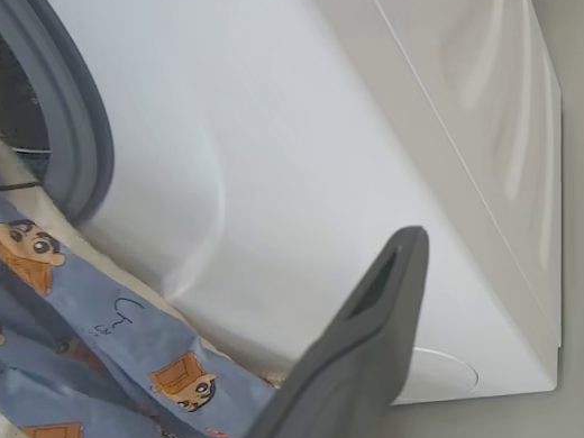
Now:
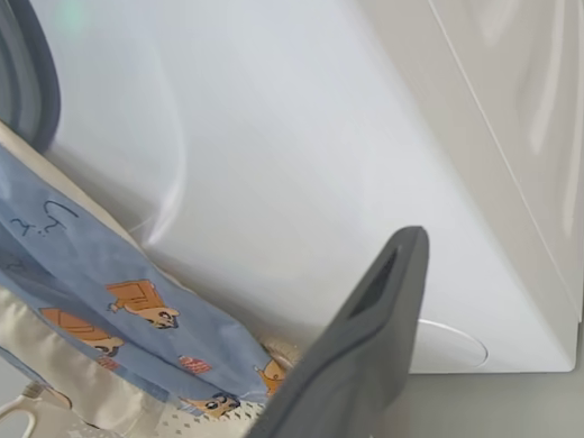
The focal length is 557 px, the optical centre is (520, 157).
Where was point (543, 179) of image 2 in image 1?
[519, 220]
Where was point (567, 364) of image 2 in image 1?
[551, 384]
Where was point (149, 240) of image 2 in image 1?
[173, 297]
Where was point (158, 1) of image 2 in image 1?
[215, 94]
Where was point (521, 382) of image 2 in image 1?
[510, 406]
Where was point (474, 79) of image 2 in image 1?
[457, 139]
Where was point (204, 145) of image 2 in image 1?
[239, 204]
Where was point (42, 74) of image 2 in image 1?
[100, 152]
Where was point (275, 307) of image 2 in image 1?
[288, 347]
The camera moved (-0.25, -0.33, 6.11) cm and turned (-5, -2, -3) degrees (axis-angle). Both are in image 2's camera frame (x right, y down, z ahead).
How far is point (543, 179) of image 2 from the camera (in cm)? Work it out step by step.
Match in image 1: (519, 220)
Lens distortion: small
Corrected for the turn = (519, 220) rotated by (5, 2, 3) degrees = (536, 172)
Parallax in x = 536 − 543 = -7 px, too small to triangulate
Estimated depth ≈ 36.8 cm
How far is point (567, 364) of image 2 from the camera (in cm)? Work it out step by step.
Match in image 1: (551, 384)
Lens distortion: small
Corrected for the turn = (551, 384) rotated by (5, 2, 3) degrees = (559, 331)
Parallax in y = 331 − 364 = -33 px
Pixels from centre = 331 − 157 = 174 px
Depth = (focal length × move down − pixels from centre × move ahead) ÷ parallax = (557 × (-0.33) − 174 × 6.11) ÷ (-33) = (-183.81 − 1063.14) ÷ (-33) = -1246.95 ÷ (-33) = 37.8 cm
